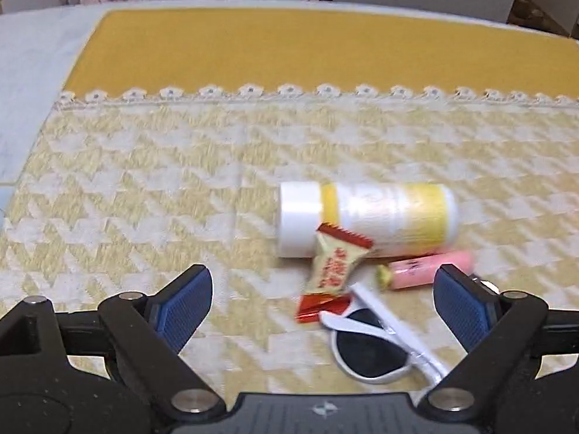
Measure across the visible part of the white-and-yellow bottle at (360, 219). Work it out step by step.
Physical size ~ 10.5 cm
Opposite edges: (279, 219), (457, 219)
Size in the image = 457 - 279 = 178 px
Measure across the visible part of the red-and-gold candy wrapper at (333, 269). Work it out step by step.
Physical size ~ 5.4 cm
Opposite edges: (315, 320), (347, 231)
Size in the image = sqrt((347 - 315)**2 + (320 - 231)**2) = 95 px
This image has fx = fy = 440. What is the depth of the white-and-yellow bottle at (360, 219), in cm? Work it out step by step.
Distance from the camera = focal length * physical size / size in the image = 440 * 10.5 / 178 = 26.0 cm
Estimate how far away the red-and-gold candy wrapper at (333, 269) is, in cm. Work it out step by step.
Distance from the camera = focal length * physical size / size in the image = 440 * 5.4 / 95 = 25.0 cm
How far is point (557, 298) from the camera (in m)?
0.267
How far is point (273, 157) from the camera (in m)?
0.328
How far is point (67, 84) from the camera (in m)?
0.361
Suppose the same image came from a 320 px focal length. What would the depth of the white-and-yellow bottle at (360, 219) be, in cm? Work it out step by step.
Distance from the camera = focal length * physical size / size in the image = 320 * 10.5 / 178 = 18.9 cm
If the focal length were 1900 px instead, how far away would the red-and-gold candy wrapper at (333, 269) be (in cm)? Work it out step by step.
Distance from the camera = focal length * physical size / size in the image = 1900 * 5.4 / 95 = 108.0 cm
